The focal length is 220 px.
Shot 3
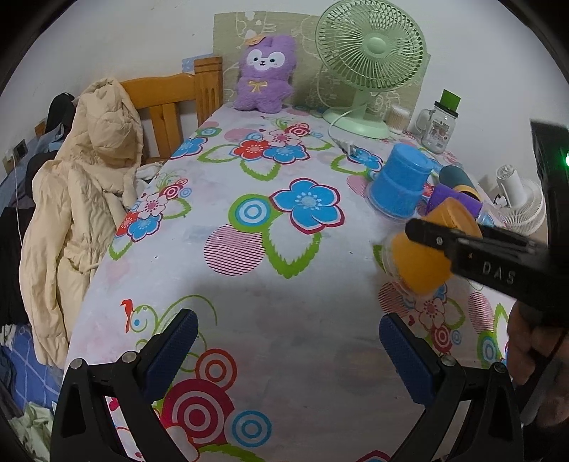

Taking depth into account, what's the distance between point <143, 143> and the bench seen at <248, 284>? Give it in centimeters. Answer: 67 cm
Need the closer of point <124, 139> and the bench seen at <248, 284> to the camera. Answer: The bench seen at <248, 284>
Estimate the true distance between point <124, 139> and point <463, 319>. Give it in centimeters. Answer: 76 cm
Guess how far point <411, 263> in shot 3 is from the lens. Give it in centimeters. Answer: 16 cm
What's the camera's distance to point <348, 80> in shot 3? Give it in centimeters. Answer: 33 cm
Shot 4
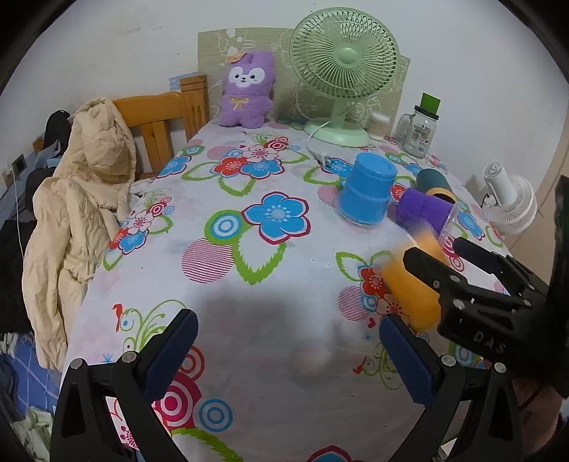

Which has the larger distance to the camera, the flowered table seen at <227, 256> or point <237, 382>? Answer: The flowered table seen at <227, 256>
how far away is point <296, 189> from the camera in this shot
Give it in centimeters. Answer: 32 cm
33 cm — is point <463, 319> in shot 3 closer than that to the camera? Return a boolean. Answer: True
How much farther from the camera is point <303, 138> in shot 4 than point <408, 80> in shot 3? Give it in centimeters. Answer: 17 cm
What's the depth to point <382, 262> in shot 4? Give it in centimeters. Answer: 24 cm
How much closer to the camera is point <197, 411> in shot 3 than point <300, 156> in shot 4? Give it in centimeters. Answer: 28 cm
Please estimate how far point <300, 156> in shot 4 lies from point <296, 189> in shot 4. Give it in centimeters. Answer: 12 cm
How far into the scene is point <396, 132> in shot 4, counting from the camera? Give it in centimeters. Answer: 56 cm
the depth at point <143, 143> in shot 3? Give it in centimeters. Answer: 53 cm
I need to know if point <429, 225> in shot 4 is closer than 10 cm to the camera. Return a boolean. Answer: False
